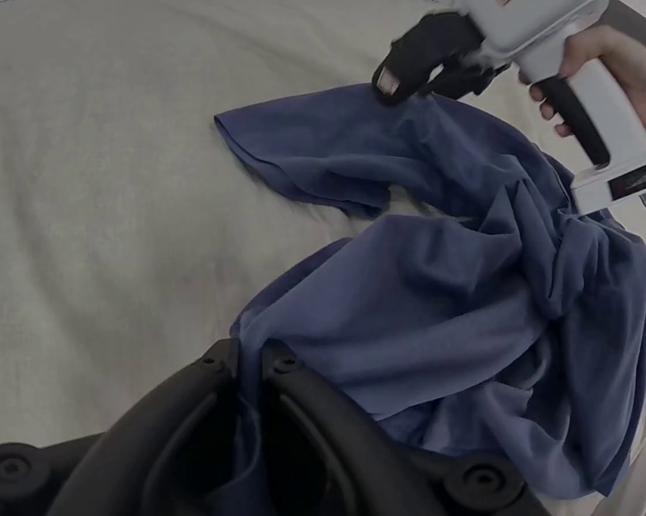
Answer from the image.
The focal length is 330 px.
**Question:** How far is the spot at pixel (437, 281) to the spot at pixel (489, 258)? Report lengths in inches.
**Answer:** ~1.4 in

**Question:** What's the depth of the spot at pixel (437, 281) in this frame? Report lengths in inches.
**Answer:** ~6.6 in

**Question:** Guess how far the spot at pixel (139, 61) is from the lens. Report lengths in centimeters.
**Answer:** ~26.9 cm

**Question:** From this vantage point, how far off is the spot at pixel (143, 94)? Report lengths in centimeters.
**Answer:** ~23.9 cm

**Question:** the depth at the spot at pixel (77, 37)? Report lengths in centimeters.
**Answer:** ~28.6 cm

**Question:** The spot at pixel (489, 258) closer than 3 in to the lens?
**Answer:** no

